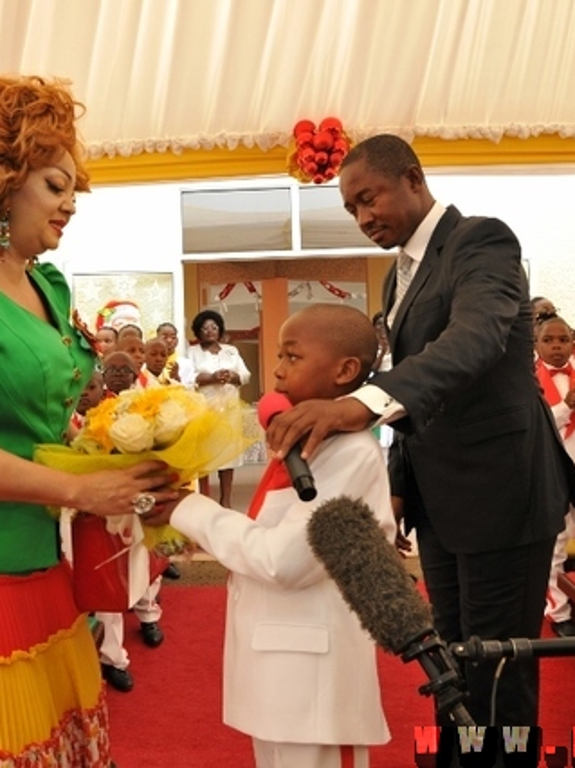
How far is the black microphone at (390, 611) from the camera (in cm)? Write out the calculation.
Edges: (323, 502), (470, 726)
Physical size parallel to the image plane ~ 34.6 cm
Apparent size = sqrt((470 - 323)**2 + (726 - 502)**2) = 268 px
Focal length ~ 930 px
Distance = focal length * physical size / apparent size = 930 * 34.6 / 268 = 120.1 cm
